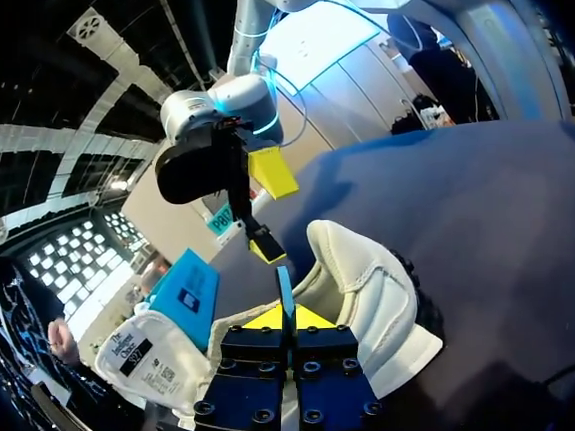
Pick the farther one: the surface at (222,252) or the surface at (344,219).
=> surface at (222,252)
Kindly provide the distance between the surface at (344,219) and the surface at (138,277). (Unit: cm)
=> 444.4
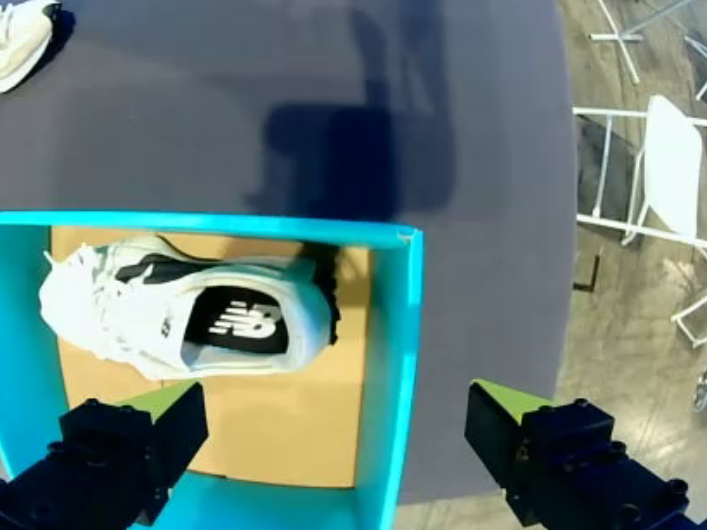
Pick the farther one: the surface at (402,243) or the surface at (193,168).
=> surface at (193,168)
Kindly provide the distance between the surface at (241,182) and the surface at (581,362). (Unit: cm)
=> 150.6
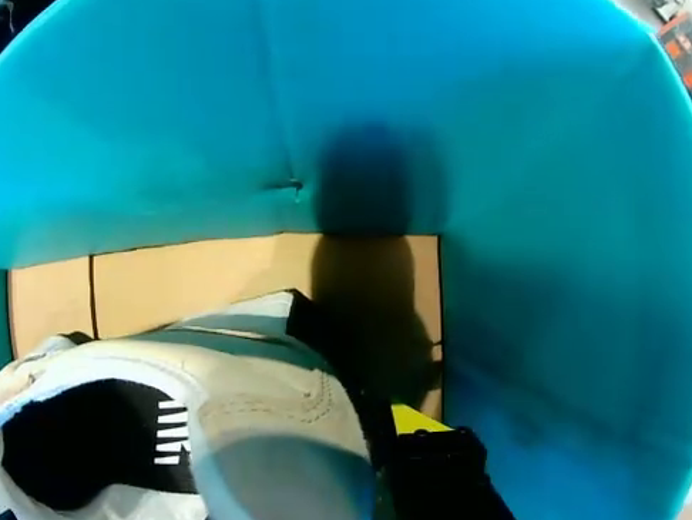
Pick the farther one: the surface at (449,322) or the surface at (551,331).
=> surface at (449,322)
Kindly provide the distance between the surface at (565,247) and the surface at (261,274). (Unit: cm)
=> 13.1
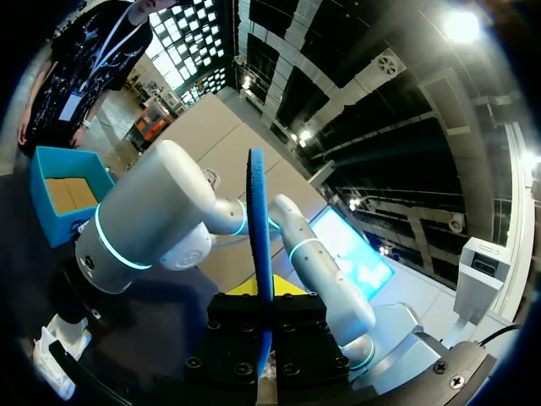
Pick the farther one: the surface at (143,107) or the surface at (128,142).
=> surface at (143,107)
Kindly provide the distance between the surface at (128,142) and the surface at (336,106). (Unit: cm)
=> 612.7
